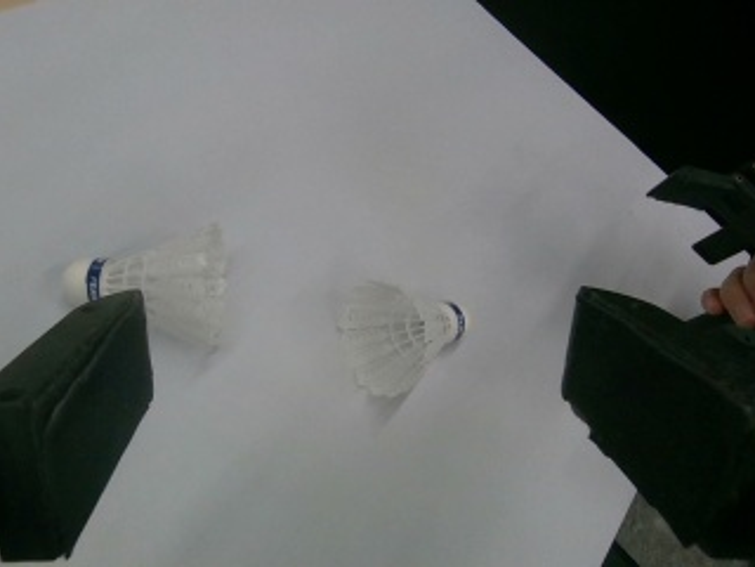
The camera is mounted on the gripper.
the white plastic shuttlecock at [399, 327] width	6 centimeters
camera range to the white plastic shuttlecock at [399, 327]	32 centimeters
